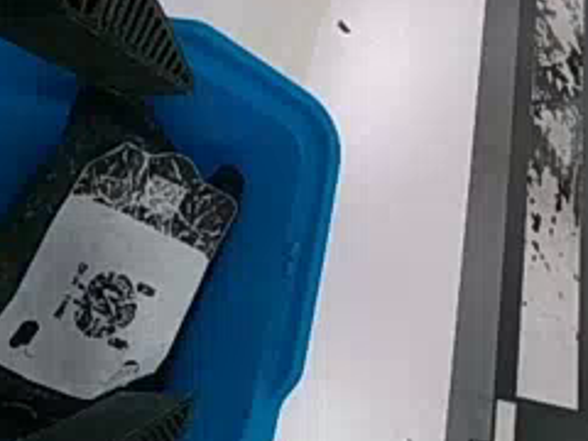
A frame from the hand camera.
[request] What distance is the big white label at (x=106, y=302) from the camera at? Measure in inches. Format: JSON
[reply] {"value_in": 8.3}
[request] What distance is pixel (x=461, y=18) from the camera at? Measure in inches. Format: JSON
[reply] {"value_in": 17.3}
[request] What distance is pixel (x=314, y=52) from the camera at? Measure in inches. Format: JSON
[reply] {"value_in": 13.5}
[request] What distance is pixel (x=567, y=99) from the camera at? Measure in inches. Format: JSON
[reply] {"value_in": 83.3}
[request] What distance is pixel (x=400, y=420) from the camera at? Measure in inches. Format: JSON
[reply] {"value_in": 12.8}
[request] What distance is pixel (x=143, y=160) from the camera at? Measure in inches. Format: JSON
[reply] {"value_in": 8.7}
